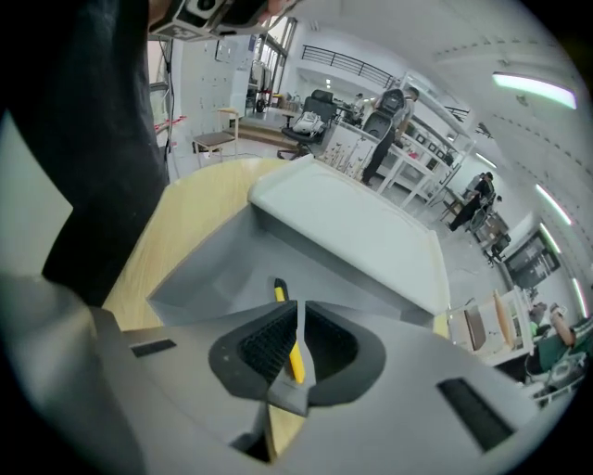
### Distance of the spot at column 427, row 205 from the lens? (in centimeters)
265 centimeters

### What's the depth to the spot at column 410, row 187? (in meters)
2.60 meters

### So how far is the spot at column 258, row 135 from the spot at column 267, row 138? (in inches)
8 inches

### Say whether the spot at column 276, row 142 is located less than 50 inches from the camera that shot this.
No

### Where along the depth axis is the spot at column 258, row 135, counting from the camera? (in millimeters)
2206 millimeters

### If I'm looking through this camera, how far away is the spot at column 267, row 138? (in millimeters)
2207 millimeters

